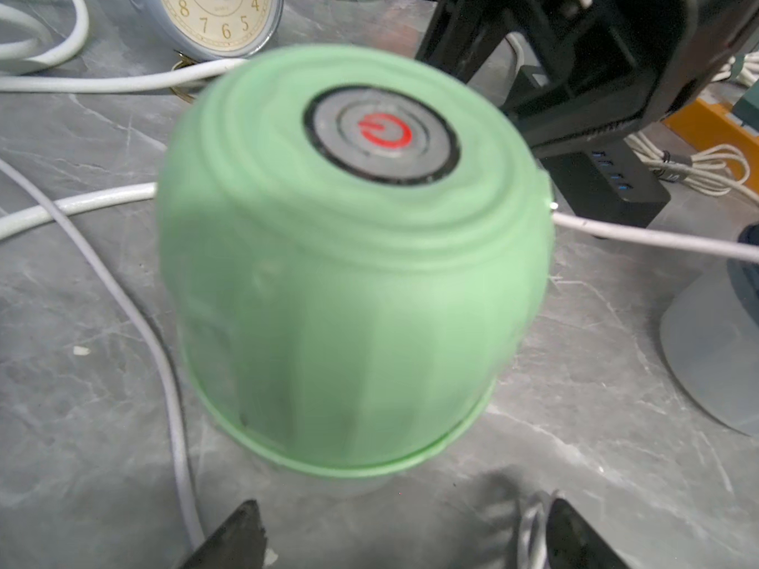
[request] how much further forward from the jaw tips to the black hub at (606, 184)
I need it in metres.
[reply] roughly 0.188 metres
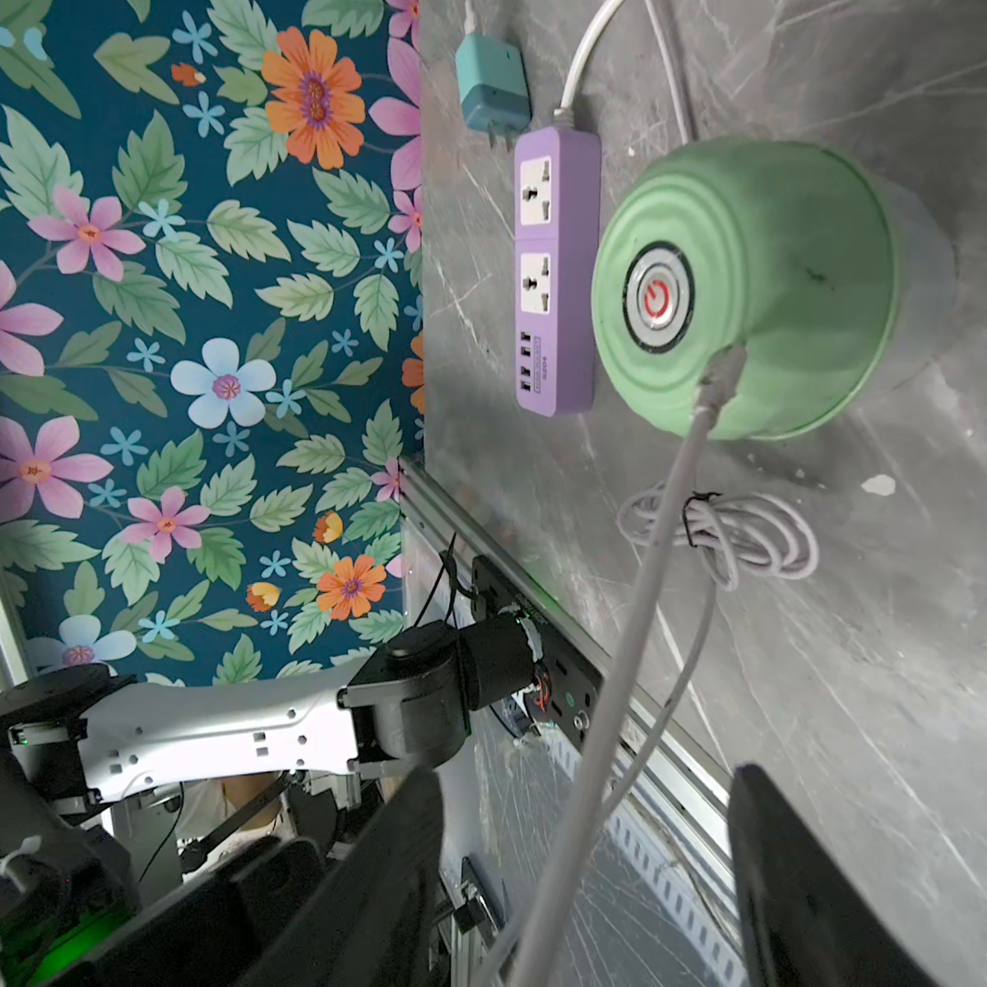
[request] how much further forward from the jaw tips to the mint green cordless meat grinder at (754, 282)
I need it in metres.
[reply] roughly 0.086 metres
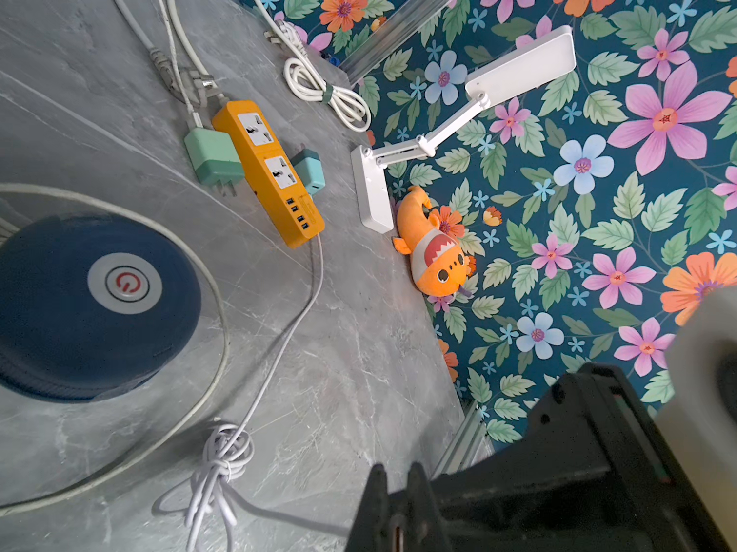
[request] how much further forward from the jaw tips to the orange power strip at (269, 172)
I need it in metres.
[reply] roughly 0.328 metres
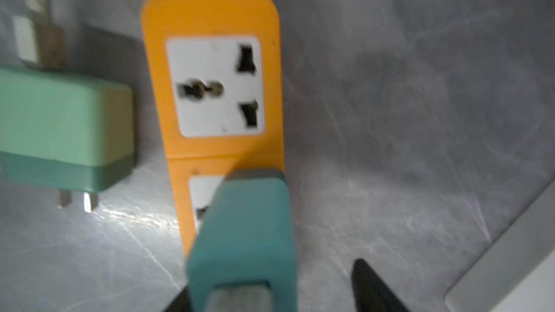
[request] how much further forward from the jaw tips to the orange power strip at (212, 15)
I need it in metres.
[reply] roughly 0.022 metres
